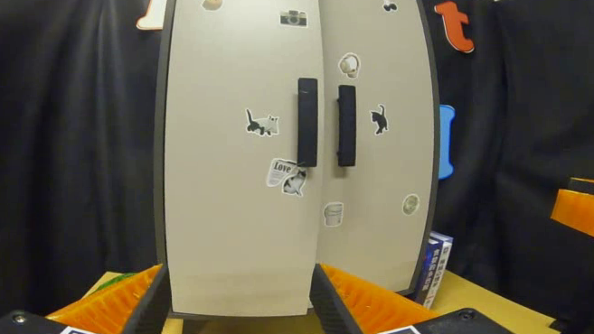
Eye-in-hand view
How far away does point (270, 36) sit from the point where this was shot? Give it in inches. 13.8 inches
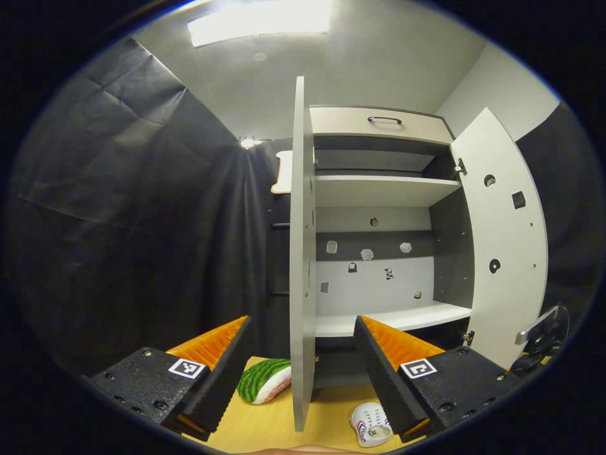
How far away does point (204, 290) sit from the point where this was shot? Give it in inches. 26.4 inches
